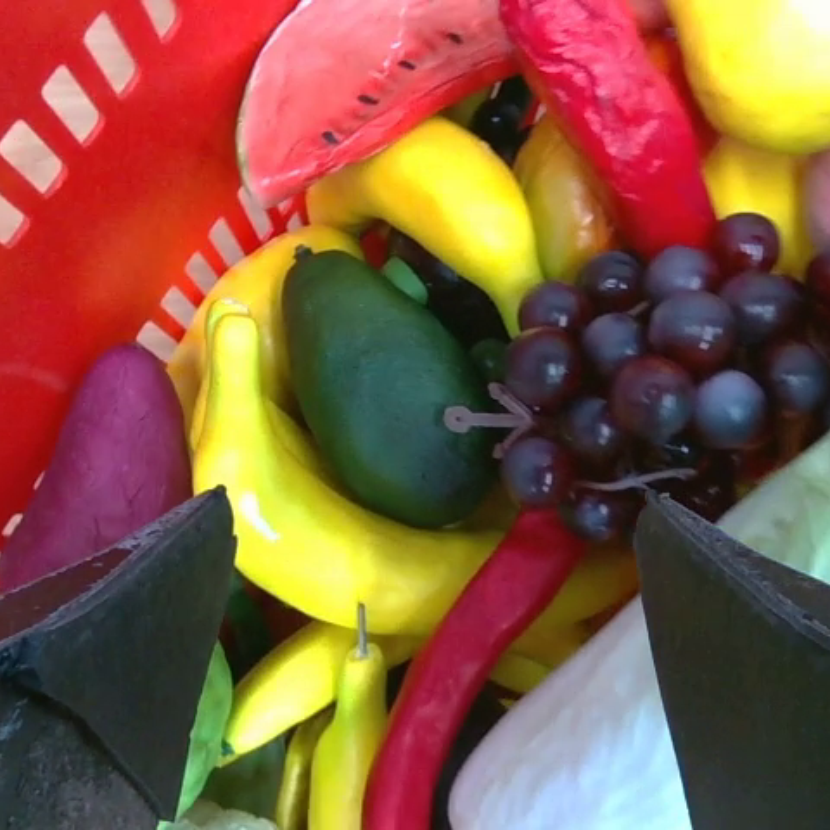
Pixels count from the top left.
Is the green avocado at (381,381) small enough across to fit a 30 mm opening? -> no
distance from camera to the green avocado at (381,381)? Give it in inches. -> 8.9 in
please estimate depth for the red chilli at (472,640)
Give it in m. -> 0.212 m
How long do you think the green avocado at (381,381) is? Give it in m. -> 0.098 m
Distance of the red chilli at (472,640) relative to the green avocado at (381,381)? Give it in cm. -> 8.0 cm
